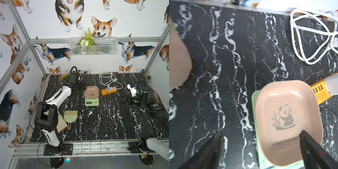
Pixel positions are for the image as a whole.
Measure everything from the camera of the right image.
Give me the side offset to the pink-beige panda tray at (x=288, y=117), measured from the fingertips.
I need to move sideways to line up with the pink-beige panda tray at (x=288, y=117), and the move is 6.1 centimeters right.
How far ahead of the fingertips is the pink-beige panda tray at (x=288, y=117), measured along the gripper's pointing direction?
The forward distance from the fingertips along the approach axis to the pink-beige panda tray at (x=288, y=117) is 10.2 centimeters.
